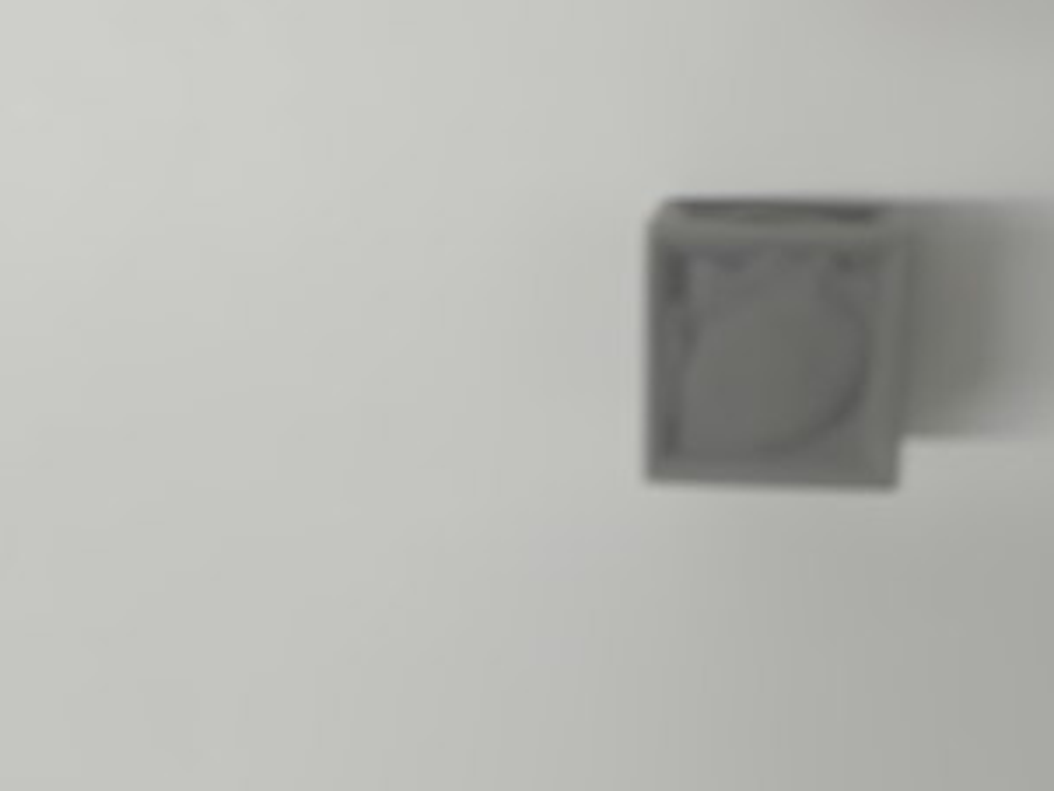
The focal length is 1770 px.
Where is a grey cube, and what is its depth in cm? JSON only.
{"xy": [779, 299], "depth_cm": 35.5}
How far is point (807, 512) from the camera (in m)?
0.420
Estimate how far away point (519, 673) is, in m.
0.433
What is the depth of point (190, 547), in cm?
42.5
